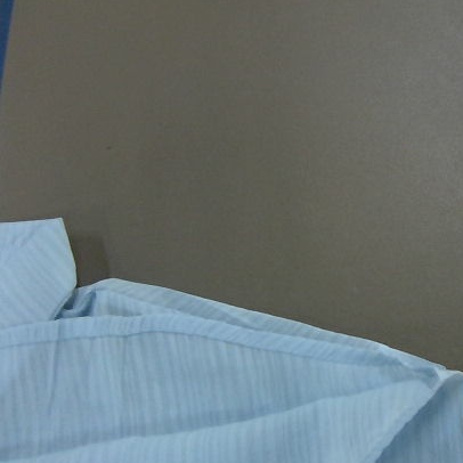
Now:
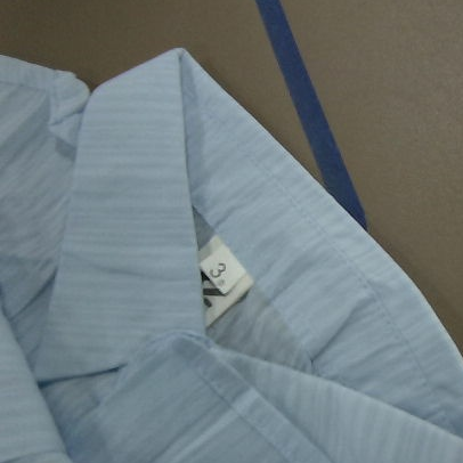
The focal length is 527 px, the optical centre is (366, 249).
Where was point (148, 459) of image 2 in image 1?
out of view
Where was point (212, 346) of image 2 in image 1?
out of view
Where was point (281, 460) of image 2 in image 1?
out of view
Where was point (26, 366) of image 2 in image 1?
out of view
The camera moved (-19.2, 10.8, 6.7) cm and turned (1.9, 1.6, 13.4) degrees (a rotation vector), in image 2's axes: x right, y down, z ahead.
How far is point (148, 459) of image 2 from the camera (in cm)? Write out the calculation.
In image 1: out of view, so can't triangulate
Depth ≈ 17.2 cm
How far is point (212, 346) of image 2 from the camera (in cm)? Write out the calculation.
In image 1: out of view, so can't triangulate
Depth ≈ 18.0 cm
